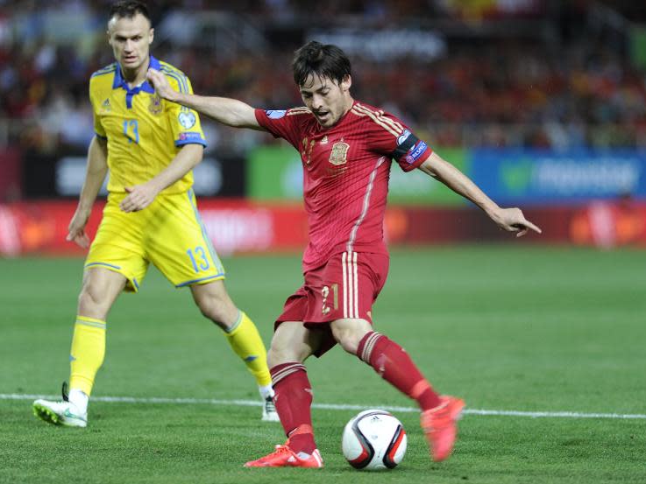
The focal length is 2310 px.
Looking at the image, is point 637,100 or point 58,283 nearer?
point 58,283

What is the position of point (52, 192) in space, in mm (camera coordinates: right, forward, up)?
(-5153, 43903, 934)

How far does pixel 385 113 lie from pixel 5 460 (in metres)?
2.46

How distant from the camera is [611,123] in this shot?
56223 mm

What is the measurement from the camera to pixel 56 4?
2106 inches

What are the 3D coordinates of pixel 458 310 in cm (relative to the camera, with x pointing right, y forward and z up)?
(161, 2741, -81)

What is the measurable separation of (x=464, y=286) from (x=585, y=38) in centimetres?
3524

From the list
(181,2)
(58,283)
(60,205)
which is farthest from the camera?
(181,2)

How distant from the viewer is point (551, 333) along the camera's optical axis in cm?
2277

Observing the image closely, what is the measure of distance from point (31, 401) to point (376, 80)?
42733mm

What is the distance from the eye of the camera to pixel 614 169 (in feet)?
172

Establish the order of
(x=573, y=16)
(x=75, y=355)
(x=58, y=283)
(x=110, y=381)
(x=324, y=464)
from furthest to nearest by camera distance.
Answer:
(x=573, y=16)
(x=58, y=283)
(x=110, y=381)
(x=75, y=355)
(x=324, y=464)

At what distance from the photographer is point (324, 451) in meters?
11.7

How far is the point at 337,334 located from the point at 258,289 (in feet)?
71.3

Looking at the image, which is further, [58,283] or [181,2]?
[181,2]

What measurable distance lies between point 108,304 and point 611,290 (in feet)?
63.5

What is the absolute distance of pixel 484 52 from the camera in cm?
6588

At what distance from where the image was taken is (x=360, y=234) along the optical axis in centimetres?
1096

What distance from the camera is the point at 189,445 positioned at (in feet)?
38.7

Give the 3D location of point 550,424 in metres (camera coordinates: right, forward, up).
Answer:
(1.29, 13.15, -1.04)

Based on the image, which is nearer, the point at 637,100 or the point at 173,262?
the point at 173,262

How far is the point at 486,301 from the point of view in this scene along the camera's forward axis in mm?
29407

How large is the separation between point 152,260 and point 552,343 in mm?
7944
